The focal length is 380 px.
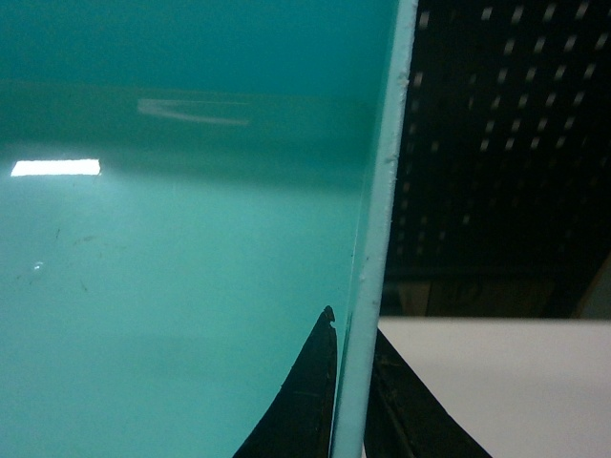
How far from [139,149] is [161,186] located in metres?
0.025

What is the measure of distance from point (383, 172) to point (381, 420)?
48 mm

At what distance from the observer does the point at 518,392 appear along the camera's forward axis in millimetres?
359

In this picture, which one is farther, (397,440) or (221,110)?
(221,110)

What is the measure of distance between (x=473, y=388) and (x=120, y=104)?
1.223 ft

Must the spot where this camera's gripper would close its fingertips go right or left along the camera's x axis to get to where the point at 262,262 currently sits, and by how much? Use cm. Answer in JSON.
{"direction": "left", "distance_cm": 3.1}

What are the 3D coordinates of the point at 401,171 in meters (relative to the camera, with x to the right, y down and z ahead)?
(0.131, -0.096, 0.562)

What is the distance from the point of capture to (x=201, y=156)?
7.46 inches

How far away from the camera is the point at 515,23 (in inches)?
18.26

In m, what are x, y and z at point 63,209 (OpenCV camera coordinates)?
(-0.121, -0.013, 0.185)

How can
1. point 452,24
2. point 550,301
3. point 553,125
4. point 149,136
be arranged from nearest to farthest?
point 149,136, point 452,24, point 553,125, point 550,301

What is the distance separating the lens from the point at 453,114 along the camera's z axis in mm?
543

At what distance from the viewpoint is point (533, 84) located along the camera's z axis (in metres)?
0.513

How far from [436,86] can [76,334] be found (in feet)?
1.668

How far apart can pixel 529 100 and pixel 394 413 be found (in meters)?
0.586

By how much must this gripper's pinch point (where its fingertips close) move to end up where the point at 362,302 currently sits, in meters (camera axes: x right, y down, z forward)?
(0.001, -0.010, -0.027)

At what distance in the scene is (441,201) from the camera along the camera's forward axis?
0.648 meters

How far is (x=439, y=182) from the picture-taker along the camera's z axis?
2.041 ft

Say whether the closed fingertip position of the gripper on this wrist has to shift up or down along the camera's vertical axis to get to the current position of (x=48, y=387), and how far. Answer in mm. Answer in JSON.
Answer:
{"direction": "down", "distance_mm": 41}

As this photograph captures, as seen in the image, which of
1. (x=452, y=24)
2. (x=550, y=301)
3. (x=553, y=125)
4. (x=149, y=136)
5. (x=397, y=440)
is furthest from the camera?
(x=550, y=301)

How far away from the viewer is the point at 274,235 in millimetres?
175

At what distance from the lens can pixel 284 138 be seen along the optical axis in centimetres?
18.9

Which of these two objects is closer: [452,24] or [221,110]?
[221,110]

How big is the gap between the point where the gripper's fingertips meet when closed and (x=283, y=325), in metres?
0.066

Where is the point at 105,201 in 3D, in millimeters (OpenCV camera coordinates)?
(-101, -17, 185)
